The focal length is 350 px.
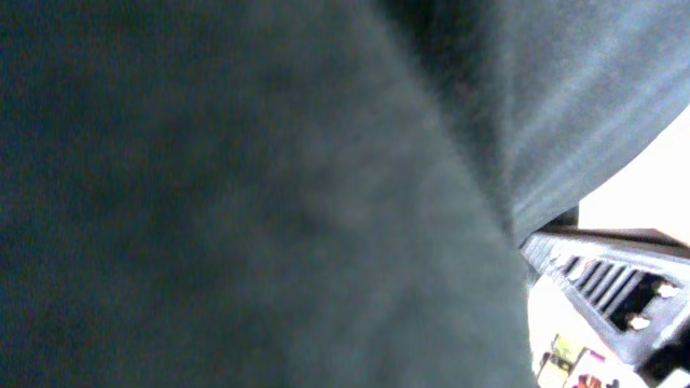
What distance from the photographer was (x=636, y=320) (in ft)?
0.568

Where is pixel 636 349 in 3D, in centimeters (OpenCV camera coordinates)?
(14.6, 7.8, 17.4)

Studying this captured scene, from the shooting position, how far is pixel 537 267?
197 millimetres

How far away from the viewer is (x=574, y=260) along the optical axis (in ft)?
0.622

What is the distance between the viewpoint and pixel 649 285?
0.571 feet

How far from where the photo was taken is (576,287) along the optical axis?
0.623 ft

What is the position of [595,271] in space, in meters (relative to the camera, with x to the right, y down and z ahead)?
(0.133, 0.040, 0.184)

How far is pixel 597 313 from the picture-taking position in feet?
0.600

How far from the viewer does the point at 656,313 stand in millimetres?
171

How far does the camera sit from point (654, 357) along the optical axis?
0.171 metres

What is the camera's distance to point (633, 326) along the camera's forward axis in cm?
17.4
